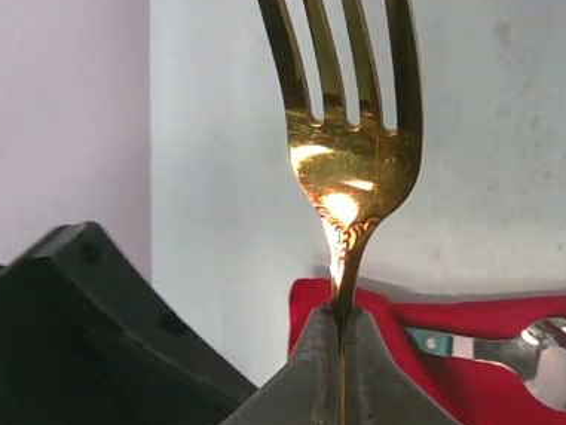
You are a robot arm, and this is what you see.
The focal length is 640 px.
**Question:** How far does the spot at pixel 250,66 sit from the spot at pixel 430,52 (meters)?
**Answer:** ~0.217 meters

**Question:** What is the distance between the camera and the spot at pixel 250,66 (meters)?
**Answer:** ~0.555 meters

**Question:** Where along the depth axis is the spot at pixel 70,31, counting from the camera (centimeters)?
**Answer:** ~78.8 centimeters

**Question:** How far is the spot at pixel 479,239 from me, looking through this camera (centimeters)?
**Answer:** ~33.8 centimeters

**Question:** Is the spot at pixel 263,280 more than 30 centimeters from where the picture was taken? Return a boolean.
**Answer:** true

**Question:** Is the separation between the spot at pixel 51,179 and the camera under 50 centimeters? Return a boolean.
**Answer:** false

